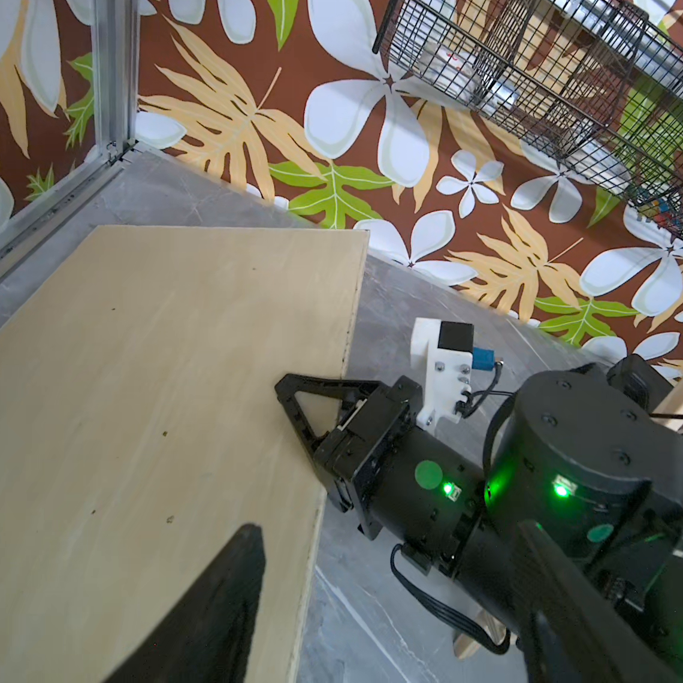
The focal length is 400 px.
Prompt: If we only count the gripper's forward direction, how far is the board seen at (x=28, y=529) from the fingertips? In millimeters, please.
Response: 104 mm ahead.

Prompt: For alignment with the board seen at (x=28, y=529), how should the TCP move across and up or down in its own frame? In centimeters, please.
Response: The gripper should go 22.1 cm left and 13.1 cm down.

